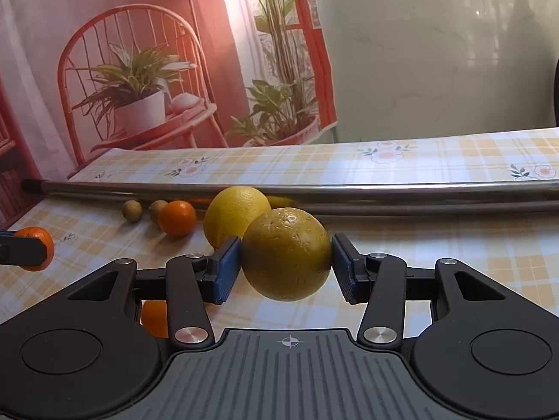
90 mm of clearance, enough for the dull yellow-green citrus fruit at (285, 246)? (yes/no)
Yes
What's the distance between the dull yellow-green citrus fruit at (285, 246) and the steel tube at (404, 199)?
Looks like 164 mm.
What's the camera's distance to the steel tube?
Maybe 251 mm.
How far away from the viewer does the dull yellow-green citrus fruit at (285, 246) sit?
Approximately 120 mm.
